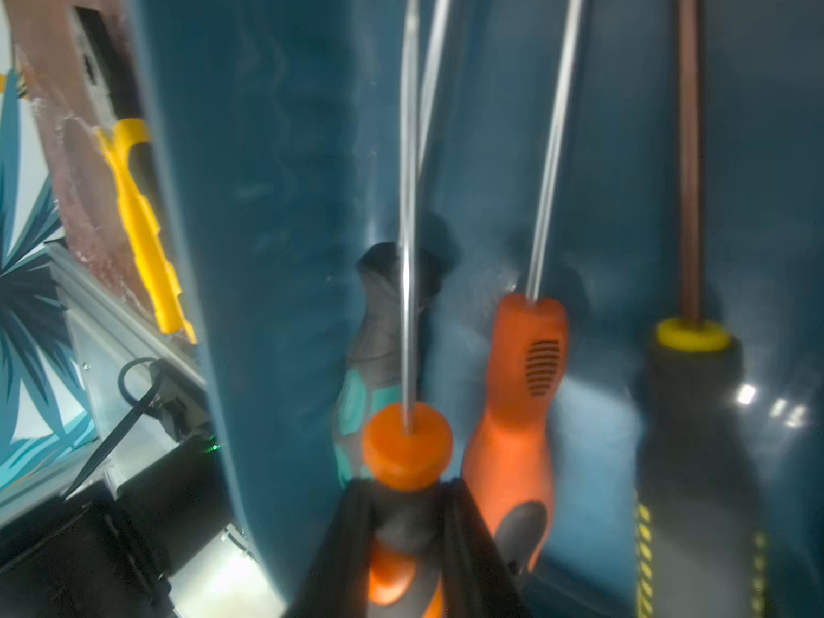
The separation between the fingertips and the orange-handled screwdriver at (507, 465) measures 3.2 cm.
